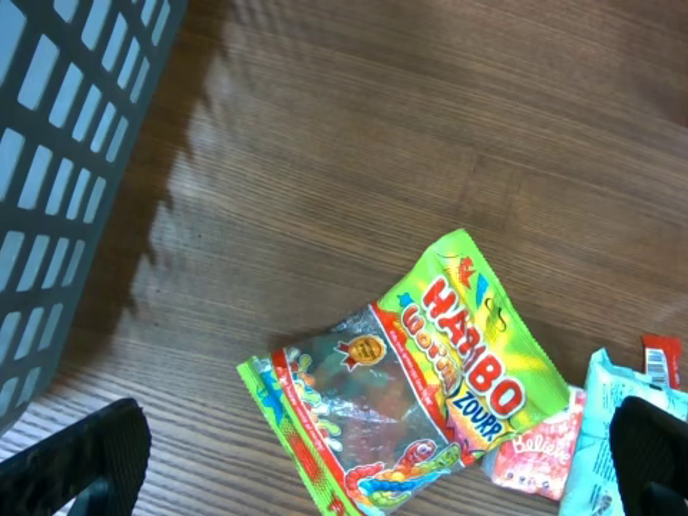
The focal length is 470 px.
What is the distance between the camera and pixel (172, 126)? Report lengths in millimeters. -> Roughly 327 millimeters
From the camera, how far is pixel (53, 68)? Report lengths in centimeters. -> Roughly 19.1 centimeters
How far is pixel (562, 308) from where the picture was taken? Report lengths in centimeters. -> Roughly 33.0 centimeters
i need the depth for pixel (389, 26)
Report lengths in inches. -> Roughly 13.3 inches
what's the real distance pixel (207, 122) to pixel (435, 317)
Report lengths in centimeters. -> Roughly 20.3 centimeters
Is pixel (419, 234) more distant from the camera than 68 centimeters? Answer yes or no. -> No
